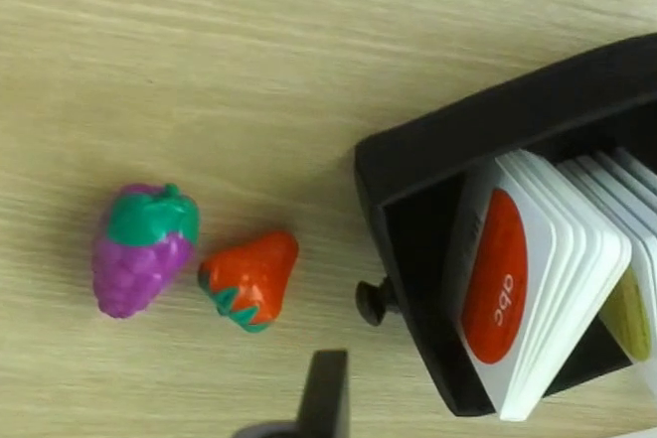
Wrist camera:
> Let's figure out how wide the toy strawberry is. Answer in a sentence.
The span of the toy strawberry from edge to edge is 1.7 inches.
